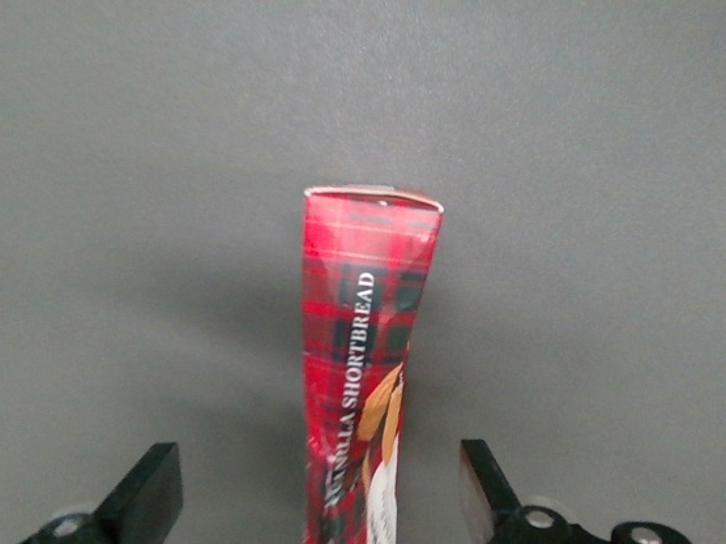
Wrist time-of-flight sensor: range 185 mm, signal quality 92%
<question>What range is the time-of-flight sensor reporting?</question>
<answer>185 mm</answer>
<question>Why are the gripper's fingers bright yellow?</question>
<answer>They aren't yellow; the gripper's fingers are black.</answer>
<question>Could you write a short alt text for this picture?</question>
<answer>A red tartan package of shortbread sits between the two black jaws of a gripper against a plain grey surface.</answer>
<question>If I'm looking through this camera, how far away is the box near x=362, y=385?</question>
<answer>Its depth is about 156 millimeters.</answer>
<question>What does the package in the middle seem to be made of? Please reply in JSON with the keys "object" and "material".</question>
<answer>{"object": "package", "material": "thin glossy cardboard"}</answer>
